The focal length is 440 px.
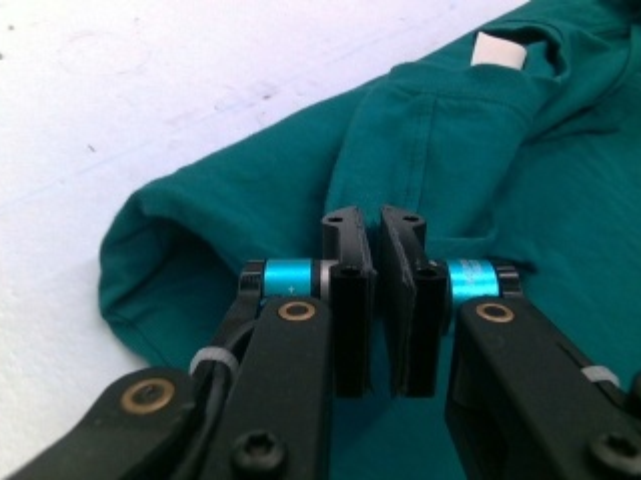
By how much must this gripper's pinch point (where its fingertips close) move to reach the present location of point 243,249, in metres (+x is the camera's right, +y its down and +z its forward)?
(-0.036, -0.005, 0.024)

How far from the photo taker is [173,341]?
13.8 centimetres

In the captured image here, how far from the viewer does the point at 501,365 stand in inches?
2.39

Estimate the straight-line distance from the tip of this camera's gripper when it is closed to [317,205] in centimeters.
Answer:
6.2

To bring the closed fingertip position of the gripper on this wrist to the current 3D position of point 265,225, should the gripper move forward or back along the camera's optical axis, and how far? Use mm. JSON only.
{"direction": "forward", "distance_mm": 41}

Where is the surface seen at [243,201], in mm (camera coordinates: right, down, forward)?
(-28, -14, 157)

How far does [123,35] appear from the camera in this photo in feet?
0.892

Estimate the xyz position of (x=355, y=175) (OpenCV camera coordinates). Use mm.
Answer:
(14, -25, 170)

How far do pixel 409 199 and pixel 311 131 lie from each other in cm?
5.1

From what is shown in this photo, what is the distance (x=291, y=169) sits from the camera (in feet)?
0.568

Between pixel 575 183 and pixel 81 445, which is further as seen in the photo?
pixel 575 183

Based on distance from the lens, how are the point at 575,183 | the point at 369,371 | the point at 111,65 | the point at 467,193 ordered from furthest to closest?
the point at 111,65 > the point at 575,183 > the point at 467,193 > the point at 369,371

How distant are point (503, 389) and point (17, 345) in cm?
14.9

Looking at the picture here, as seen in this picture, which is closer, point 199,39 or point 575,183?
point 575,183

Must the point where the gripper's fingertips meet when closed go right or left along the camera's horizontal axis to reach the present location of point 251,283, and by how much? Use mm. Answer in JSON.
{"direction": "left", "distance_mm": 27}

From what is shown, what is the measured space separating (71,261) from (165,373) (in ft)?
0.407

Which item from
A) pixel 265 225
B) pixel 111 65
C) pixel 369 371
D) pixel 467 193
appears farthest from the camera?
pixel 111 65

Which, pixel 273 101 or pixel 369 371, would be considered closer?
pixel 369 371

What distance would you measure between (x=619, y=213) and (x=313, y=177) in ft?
0.530

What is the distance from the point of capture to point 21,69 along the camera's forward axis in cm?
23.8

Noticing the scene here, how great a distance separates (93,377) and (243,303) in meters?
0.081

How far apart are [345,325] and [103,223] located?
13.1 centimetres

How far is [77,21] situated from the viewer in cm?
27.7

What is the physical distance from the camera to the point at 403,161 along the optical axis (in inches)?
7.16

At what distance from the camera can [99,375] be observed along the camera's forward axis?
138 mm

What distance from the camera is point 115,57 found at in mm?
256

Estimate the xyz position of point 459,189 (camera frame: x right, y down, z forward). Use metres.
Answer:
(0.059, -0.022, 0.182)
